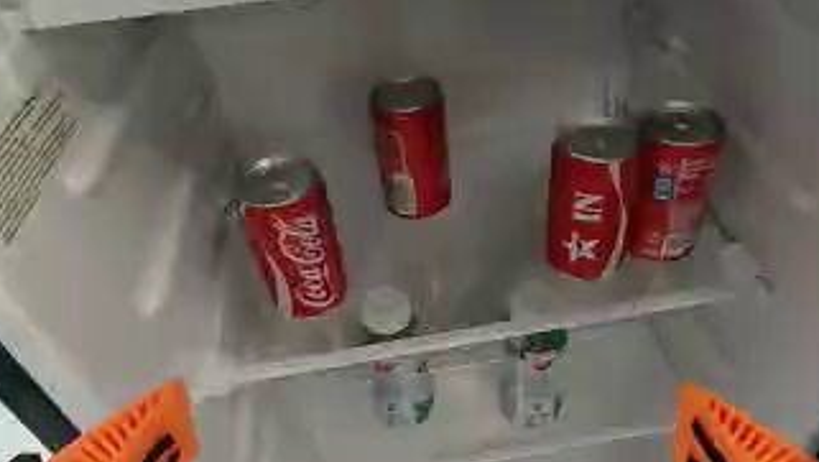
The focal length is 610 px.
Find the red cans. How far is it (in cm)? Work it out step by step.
Pixel: (419, 144)
Opposite edges: (403, 80), (421, 217)
Apparent span = √((421 − 403)² + (217 − 80)²) = 138 px
Actual span ≈ 10.7 cm
Distance = focal length × actual span / apparent span = 610 × 10.7 / 138 = 47.3 cm
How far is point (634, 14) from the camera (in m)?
0.538
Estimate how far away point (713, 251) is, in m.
0.445
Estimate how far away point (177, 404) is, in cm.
17.4
